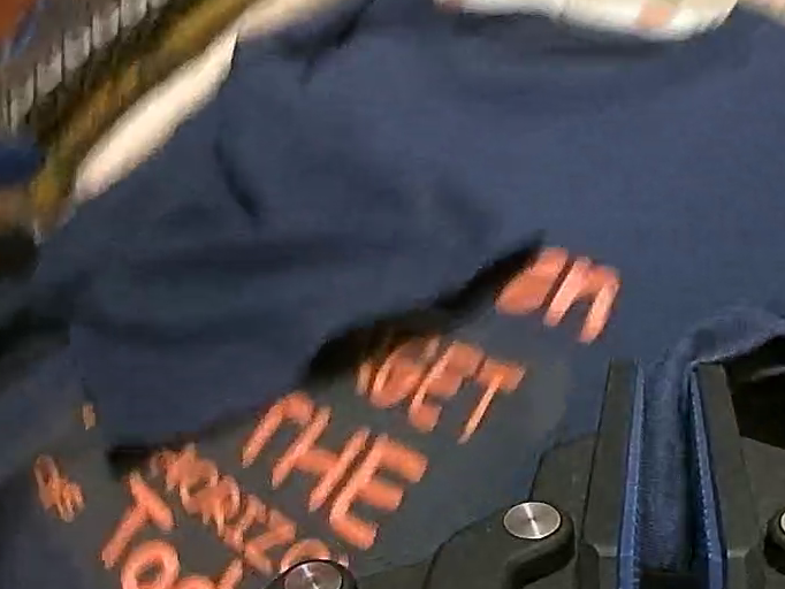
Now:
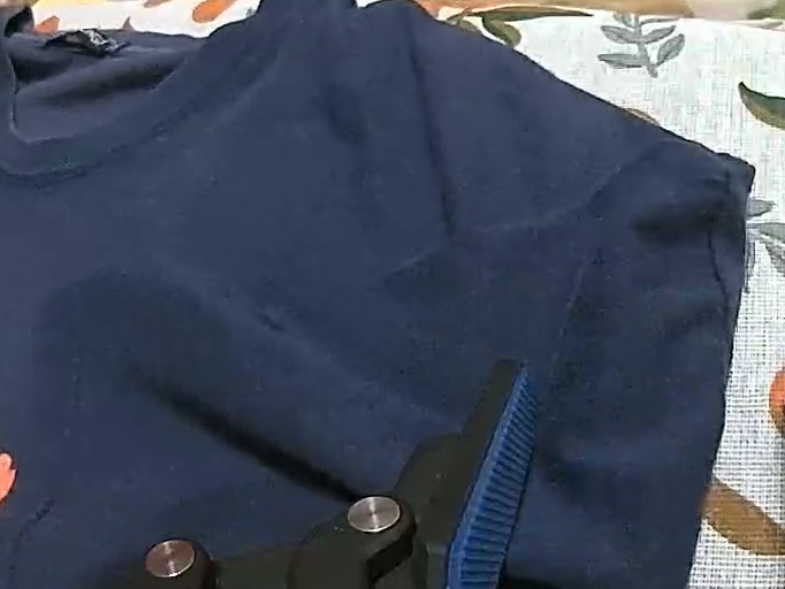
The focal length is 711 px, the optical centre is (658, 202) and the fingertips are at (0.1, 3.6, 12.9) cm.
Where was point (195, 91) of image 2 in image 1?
[692, 66]
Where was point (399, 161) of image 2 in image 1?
out of view
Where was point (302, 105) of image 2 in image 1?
out of view
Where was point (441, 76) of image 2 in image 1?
out of view
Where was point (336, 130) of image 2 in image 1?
out of view
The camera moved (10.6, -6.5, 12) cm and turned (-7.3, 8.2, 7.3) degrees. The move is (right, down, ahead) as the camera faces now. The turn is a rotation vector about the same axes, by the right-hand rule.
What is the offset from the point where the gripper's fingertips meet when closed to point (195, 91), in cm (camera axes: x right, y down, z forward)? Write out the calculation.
Match in image 1: (692, 66)
Lens distortion: too large to triangulate
Estimated depth: about 18.6 cm
Right of the camera: about -14.5 cm
Down from the camera: about -3.5 cm
From the fingertips = (right, down, depth) - fingertips = (-14.5, -3.5, 18.6) - (0.1, 3.6, 12.9) = (-14.6, -7.1, 5.7) cm
Is that point where the fingertips would close? no
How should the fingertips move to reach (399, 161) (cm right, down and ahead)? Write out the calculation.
Match in image 1: out of view, so can't triangulate
Estimated depth: about 16.0 cm
Right of the camera: about -6.1 cm
Down from the camera: about -1.0 cm
From the fingertips = (right, down, depth) - fingertips = (-6.1, -1.0, 16.0) - (0.1, 3.6, 12.9) = (-6.2, -4.6, 3.1) cm
Is that point where the fingertips would close? no
